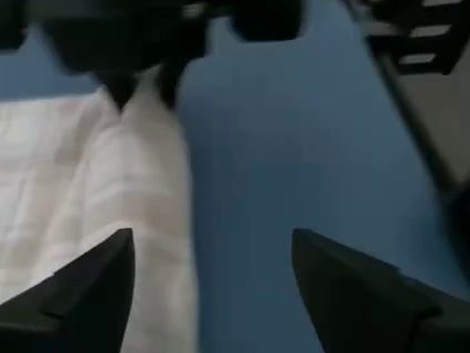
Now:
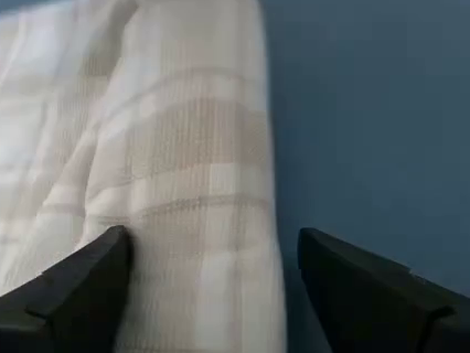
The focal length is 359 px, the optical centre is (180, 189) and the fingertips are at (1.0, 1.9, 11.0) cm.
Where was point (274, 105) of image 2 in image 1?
[194, 203]
